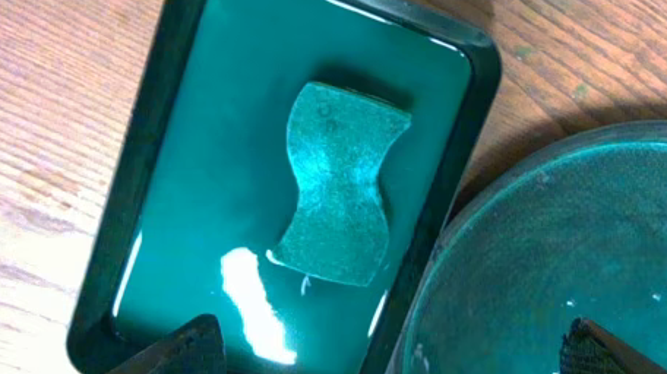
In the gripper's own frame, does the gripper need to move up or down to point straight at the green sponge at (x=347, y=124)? Down.
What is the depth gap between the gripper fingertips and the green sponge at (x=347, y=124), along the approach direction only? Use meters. Approx. 0.194 meters.
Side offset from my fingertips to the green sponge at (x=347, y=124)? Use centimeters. 2.7 centimeters left.
